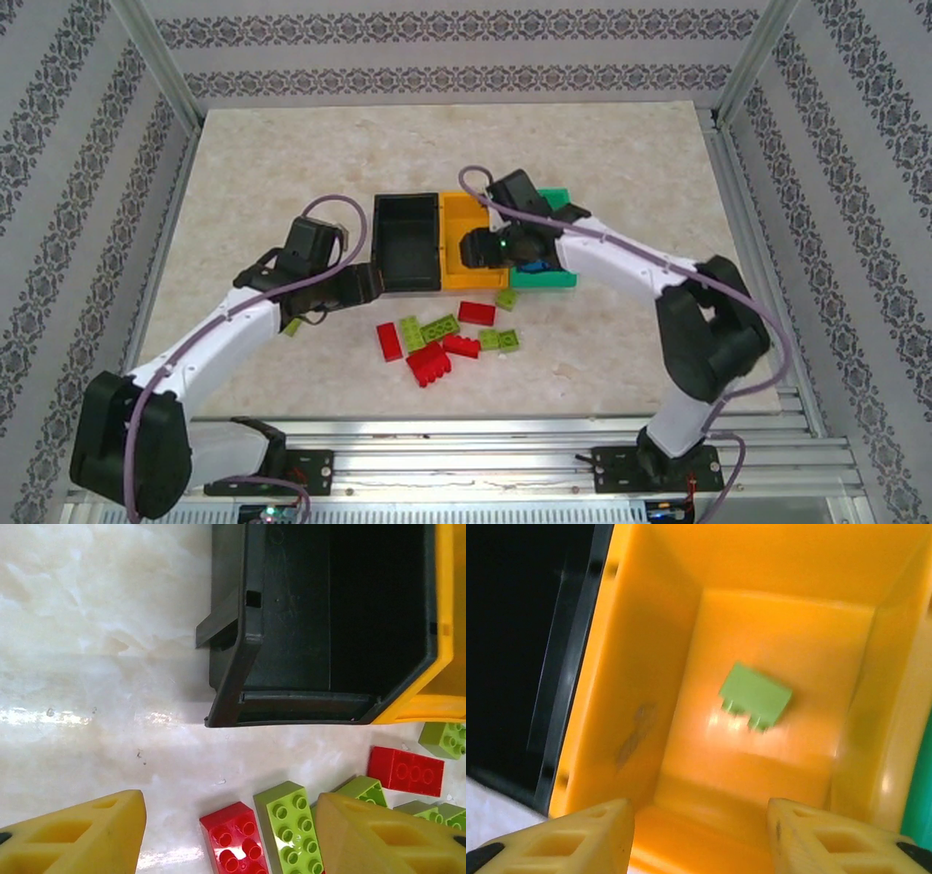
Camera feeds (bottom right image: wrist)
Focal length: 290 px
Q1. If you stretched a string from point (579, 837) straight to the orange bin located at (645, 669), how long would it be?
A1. 9.3 cm.

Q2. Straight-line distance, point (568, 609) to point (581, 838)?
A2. 20.3 cm.

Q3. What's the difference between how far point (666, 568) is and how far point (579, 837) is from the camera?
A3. 7.4 cm.

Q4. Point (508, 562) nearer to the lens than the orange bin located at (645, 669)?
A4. No.

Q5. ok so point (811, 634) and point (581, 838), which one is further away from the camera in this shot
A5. Point (811, 634).

